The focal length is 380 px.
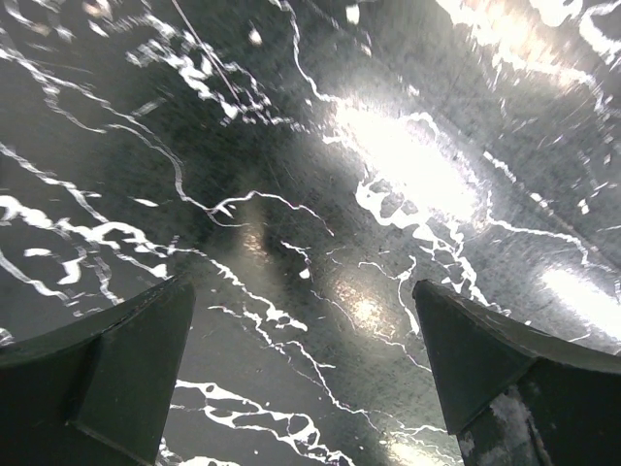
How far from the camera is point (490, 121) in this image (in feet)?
0.66

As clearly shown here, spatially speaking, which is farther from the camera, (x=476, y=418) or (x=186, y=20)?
(x=186, y=20)

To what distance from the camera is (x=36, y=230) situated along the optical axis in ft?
0.68

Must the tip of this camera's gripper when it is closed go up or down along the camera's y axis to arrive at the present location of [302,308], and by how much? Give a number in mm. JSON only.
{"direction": "down", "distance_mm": 23}

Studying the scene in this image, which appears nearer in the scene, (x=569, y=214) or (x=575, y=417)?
(x=575, y=417)

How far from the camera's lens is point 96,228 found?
20.7cm

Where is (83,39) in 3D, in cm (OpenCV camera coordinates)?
(-11.1, -9.6, 18.2)

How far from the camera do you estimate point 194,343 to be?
22.8cm

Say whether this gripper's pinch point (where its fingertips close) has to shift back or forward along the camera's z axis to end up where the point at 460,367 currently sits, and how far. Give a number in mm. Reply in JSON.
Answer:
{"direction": "back", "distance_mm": 40}

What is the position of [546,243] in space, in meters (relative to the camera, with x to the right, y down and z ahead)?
(0.138, 0.004, 0.220)

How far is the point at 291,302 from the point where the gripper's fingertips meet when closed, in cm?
7.7

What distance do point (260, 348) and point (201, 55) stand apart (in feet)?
0.54

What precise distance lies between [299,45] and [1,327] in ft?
0.77

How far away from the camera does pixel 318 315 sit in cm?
22.6

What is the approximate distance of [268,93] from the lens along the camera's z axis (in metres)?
0.19

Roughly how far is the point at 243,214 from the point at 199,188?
0.03 metres

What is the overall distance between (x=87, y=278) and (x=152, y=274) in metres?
0.04

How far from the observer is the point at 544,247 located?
0.723 feet

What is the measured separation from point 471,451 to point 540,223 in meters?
0.16

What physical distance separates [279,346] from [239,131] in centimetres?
12.7

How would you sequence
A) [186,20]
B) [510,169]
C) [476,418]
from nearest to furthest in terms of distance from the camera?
[476,418] < [186,20] < [510,169]

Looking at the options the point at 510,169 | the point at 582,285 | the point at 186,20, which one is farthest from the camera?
the point at 582,285

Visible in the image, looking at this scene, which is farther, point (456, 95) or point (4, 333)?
point (4, 333)

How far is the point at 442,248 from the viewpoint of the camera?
21.8 cm

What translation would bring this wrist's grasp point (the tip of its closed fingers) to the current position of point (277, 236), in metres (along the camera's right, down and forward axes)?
(-0.018, -0.019, 0.063)

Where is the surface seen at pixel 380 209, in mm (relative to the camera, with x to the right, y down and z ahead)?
(38, -15, 210)

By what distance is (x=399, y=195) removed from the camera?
0.21 metres
